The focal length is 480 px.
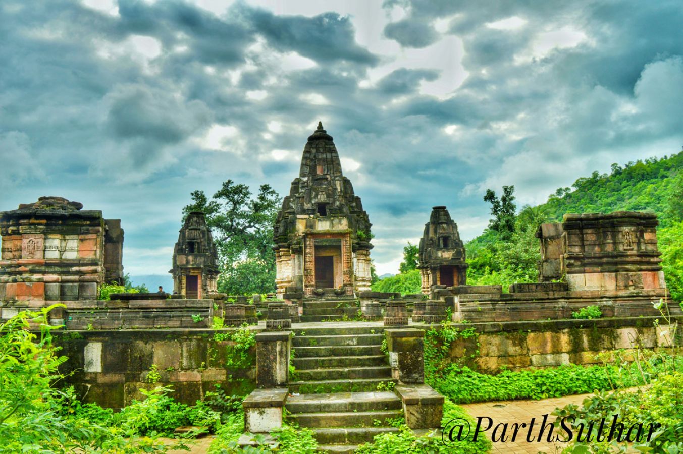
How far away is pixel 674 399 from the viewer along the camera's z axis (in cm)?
450

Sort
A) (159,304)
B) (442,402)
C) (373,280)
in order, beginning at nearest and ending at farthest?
(442,402) → (159,304) → (373,280)

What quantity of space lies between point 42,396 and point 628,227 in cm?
1155

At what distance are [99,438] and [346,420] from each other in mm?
3392

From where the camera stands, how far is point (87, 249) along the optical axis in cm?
1080

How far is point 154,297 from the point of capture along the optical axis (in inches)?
416

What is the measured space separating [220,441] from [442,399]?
3.09m

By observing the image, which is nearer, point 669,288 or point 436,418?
point 436,418

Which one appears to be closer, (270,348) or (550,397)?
(270,348)

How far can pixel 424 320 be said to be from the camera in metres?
10.3

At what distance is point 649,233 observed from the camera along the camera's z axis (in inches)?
441

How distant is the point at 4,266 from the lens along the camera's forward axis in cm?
1062

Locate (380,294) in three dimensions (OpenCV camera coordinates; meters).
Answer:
(1.27, 2.19, 15.62)

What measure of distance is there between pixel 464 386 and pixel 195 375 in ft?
16.3

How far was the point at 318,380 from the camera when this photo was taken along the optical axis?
8109 mm

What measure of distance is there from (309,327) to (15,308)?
634 cm

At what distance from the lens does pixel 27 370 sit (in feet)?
13.3

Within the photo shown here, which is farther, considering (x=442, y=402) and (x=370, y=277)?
(x=370, y=277)

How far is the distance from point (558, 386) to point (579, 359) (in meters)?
0.87

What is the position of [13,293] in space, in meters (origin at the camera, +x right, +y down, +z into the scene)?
(-7.12, 1.44, 10.51)

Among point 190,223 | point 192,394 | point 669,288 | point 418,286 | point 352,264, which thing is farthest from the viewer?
point 418,286

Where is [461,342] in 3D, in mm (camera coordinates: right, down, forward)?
(2342, 2248, 9438)

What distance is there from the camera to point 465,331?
9445 mm
